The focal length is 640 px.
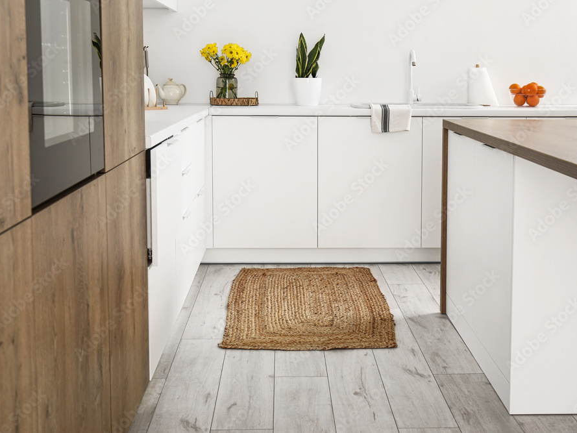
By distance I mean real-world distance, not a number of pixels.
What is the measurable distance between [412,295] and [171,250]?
138 centimetres

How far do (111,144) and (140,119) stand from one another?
14.0 inches

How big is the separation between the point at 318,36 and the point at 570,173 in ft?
9.70

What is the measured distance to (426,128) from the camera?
12.0 ft

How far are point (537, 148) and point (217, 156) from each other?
2233 millimetres

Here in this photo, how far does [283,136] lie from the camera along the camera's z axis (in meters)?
3.67

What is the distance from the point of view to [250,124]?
3.66 m

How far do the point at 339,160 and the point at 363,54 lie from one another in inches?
35.5

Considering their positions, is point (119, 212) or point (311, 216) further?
point (311, 216)

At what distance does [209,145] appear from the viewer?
12.0ft

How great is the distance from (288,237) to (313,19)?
145 cm

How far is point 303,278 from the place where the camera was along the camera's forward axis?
3.52m

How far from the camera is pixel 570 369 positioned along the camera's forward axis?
2.03 m

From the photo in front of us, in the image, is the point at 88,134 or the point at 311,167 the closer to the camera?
the point at 88,134

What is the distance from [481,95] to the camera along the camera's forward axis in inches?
162

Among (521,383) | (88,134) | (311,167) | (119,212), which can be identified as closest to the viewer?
(88,134)

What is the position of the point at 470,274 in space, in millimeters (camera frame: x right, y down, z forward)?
(702, 225, 2484)

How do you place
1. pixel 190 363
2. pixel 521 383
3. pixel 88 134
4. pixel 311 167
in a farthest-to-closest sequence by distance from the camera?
pixel 311 167 → pixel 190 363 → pixel 521 383 → pixel 88 134

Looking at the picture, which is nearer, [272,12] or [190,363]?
[190,363]

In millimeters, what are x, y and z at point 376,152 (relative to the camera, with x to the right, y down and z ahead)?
(502, -368, 3687)

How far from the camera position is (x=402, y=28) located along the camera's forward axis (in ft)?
13.7

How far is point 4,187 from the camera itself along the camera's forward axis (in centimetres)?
90

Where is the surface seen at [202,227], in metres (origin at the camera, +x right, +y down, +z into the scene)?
(-0.48, 0.06, 3.56)
